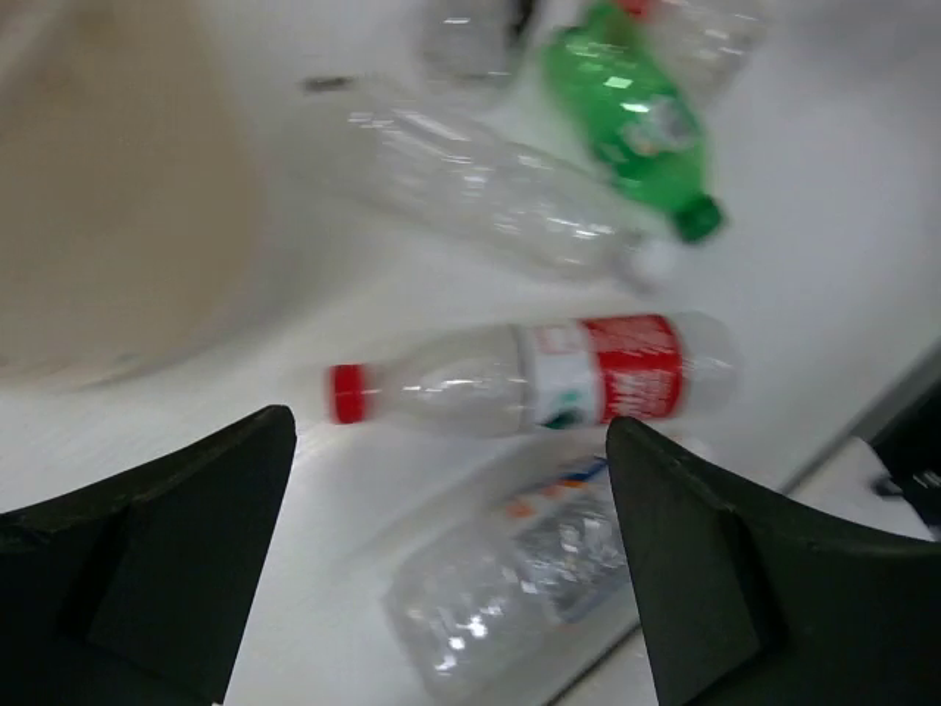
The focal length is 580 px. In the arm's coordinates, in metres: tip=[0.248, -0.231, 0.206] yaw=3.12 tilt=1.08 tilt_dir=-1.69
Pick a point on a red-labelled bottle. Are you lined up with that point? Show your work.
Red-labelled bottle: at (544, 380)
Spot straight below the gripper: (400, 449)
Offset right in the image ≈ 0.069 m
Offset up in the image ≈ 0.035 m
Image right, in the arm's axes = (cos(yaw), sin(yaw)) = (cos(3.12), sin(3.12)) = (-1.000, 0.022)
Image up, in the arm's axes = (-sin(yaw), cos(yaw)) = (-0.022, -1.000)
Move = offset right × image right + offset up × image up = 0.069 × (-1.000, 0.022) + 0.035 × (-0.022, -1.000) = (-0.070, -0.033) m
New position = tip + move = (0.248, -0.231) + (-0.070, -0.033) = (0.178, -0.264) m
Distance to move = √((-0.070)² + (-0.033)²) = 0.077 m
Lined up (within 0.02 m)? 0.077 ≥ 0.02, so no
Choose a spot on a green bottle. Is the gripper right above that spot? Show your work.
Green bottle: at (632, 119)
Spot straight below the gripper: (400, 449)
Offset right in the image ≈ 0.129 m
Offset up in the image ≈ 0.195 m
Image right, in the arm's axes = (cos(yaw), sin(yaw)) = (cos(3.12), sin(3.12)) = (-1.000, 0.022)
Image up, in the arm's axes = (-sin(yaw), cos(yaw)) = (-0.022, -1.000)
Move = offset right × image right + offset up × image up = 0.129 × (-1.000, 0.022) + 0.195 × (-0.022, -1.000) = (-0.133, -0.192) m
New position = tip + move = (0.248, -0.231) + (-0.133, -0.192) = (0.115, -0.423) m
Distance to move = √((-0.133)² + (-0.192)²) = 0.234 m
Lined up (within 0.02 m)? 0.234 ≥ 0.02, so no
